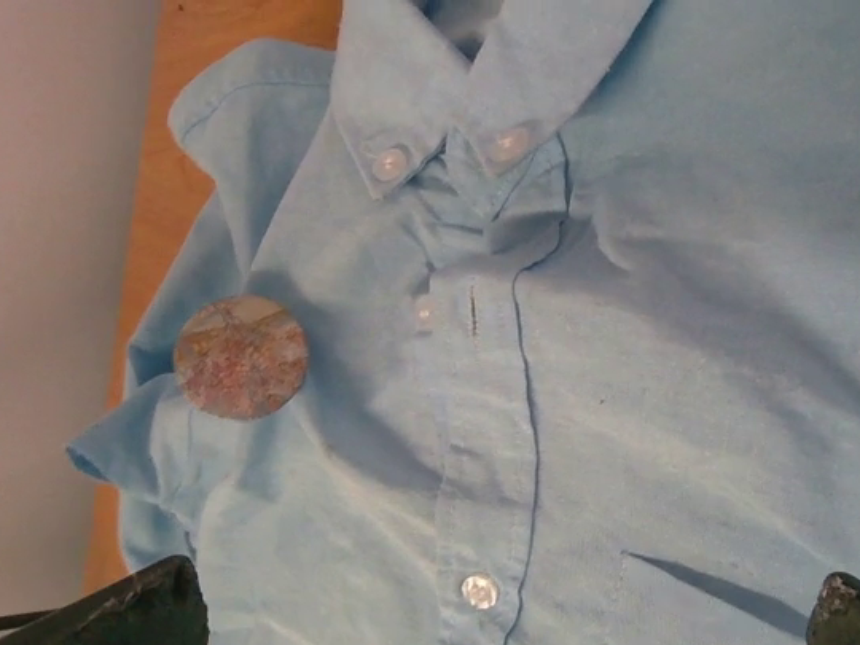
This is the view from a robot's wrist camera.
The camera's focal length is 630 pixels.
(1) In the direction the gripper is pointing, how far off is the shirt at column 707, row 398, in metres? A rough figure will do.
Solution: 0.06 metres
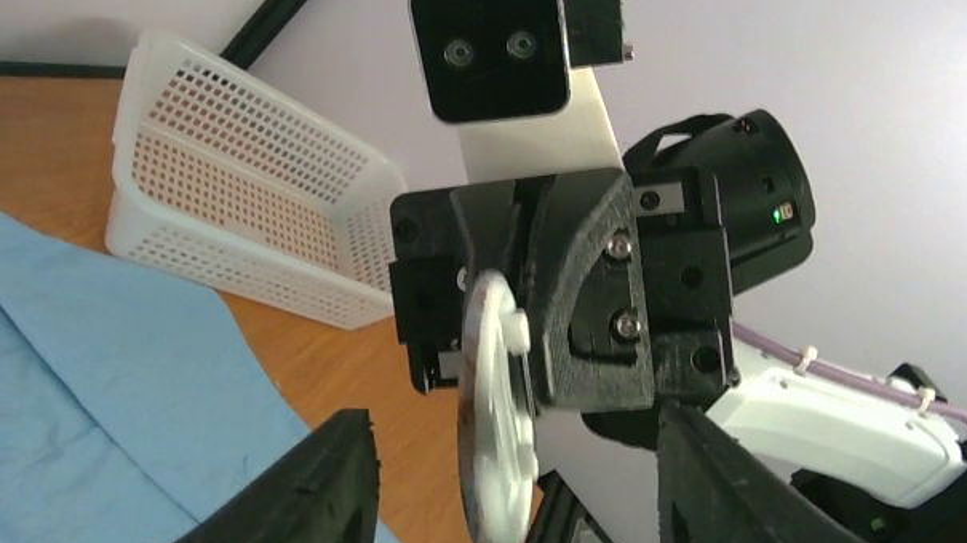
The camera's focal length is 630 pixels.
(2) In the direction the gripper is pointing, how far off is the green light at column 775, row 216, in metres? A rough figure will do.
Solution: 0.16 metres
